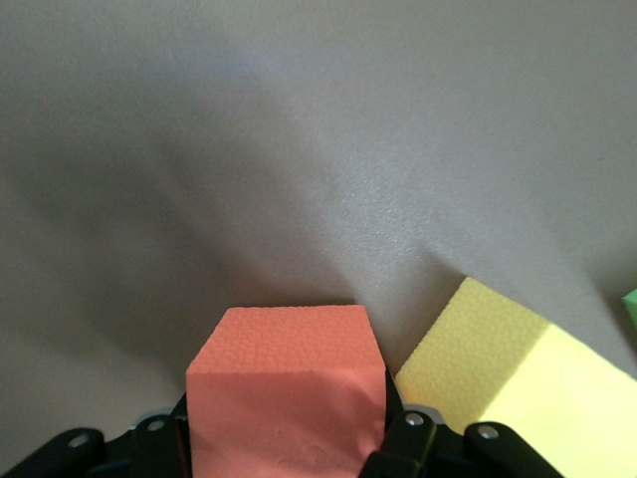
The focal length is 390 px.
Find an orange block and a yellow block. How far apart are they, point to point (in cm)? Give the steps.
Orange block: pixel (286, 380), depth ≈ 11.1 cm
Yellow block: pixel (492, 362), depth ≈ 12.7 cm
Gap across the image ≈ 6.7 cm
Depth gap = 12.7 − 11.1 = 1.6 cm
Straight-line distance = √(gap across the image² + depth gap²) = √(6.7² + 1.6²) = 6.9 cm
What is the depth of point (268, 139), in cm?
15.7
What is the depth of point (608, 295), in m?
0.18
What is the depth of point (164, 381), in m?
0.17
